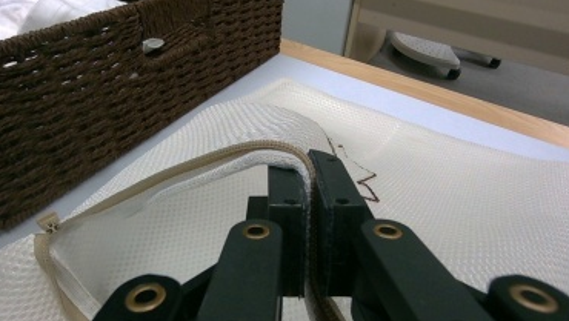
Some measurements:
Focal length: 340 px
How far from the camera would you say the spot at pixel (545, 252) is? About 0.240 metres
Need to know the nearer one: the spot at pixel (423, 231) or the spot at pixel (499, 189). The spot at pixel (423, 231)
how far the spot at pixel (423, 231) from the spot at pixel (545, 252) About 0.083 metres
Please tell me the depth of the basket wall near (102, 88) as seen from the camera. About 0.248 metres
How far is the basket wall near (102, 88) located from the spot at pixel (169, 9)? About 0.086 metres
